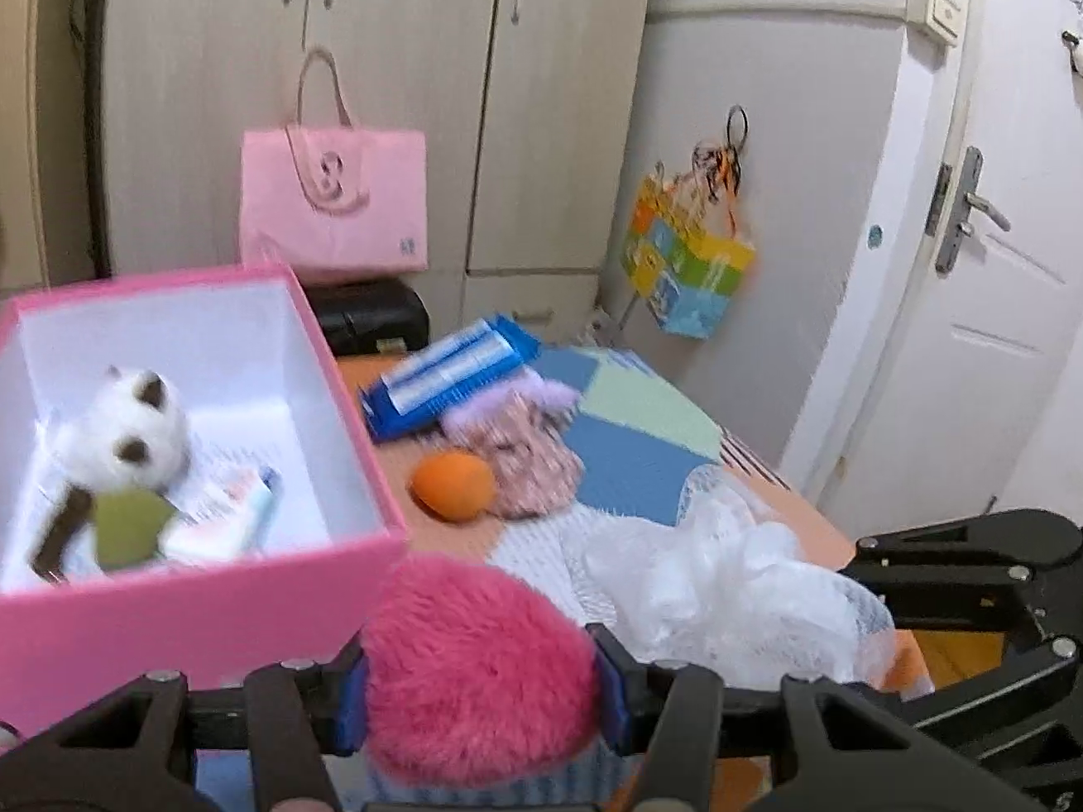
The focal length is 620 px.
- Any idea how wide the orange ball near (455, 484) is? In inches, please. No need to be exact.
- 2 in
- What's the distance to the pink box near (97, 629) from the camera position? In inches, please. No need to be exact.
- 6 in
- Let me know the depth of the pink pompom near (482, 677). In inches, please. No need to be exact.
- 5 in
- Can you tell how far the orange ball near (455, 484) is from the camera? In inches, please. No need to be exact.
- 14 in
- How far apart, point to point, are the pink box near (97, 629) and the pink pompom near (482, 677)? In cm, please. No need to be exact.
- 13 cm
